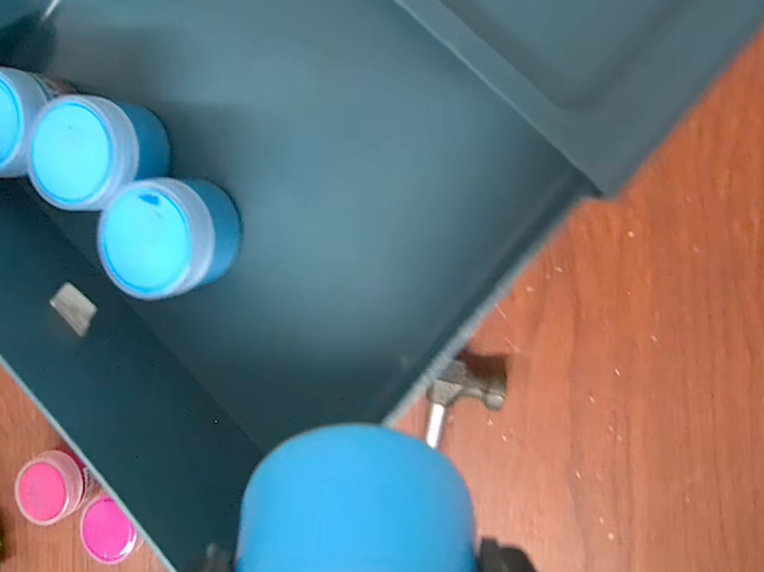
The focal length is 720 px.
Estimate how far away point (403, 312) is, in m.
0.228
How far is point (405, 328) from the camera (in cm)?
22.8
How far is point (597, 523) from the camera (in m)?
0.352
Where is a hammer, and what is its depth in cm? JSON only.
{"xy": [473, 384], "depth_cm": 35.2}
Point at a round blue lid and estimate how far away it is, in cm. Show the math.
Pixel: (72, 138)
Opposite edges: (65, 204), (81, 103)
Span in pixels = √((81 − 65)² + (204 − 103)²) = 102 px
True span ≈ 3.0 cm
Distance = focal length × true span ÷ span in pixels = 720 × 3.0 ÷ 102 = 21.2 cm
